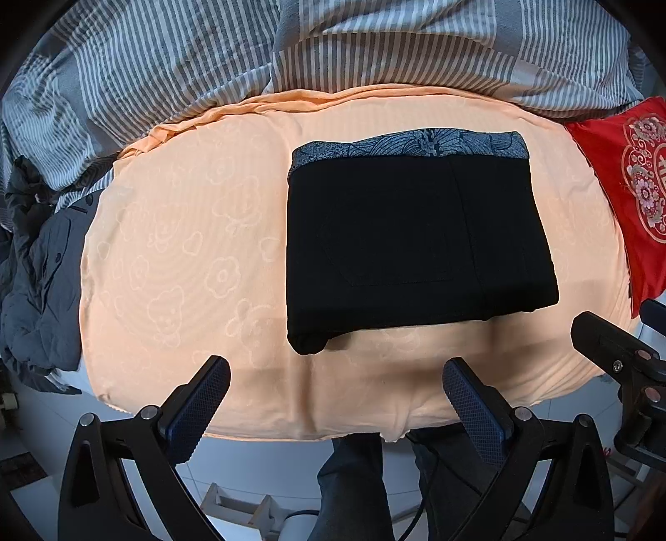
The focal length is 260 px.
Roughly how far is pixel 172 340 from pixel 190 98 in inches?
15.16

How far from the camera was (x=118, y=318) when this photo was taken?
282 millimetres

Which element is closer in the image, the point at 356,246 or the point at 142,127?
the point at 356,246

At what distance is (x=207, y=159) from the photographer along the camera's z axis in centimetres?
32.9

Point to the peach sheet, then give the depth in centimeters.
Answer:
(187, 258), 29.9 centimeters

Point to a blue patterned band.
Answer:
(416, 143)

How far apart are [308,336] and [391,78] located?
1.346 feet

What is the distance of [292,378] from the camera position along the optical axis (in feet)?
0.887

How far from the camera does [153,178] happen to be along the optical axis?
0.323 m

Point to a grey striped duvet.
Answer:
[374, 45]

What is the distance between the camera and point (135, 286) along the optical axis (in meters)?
0.294

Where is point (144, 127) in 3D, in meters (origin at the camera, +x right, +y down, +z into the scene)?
(-0.351, -0.285, 0.317)

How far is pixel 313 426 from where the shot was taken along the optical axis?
271 mm

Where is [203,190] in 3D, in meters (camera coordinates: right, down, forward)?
(-0.184, -0.129, 0.319)

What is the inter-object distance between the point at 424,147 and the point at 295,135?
21.2cm

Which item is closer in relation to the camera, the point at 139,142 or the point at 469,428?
the point at 469,428

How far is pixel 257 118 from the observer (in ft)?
1.136

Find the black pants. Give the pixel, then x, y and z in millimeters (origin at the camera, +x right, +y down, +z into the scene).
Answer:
(412, 241), at (69, -33, 213)

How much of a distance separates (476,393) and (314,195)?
207 millimetres

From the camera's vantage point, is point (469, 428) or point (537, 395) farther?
point (537, 395)

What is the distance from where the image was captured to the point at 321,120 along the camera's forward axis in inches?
13.76
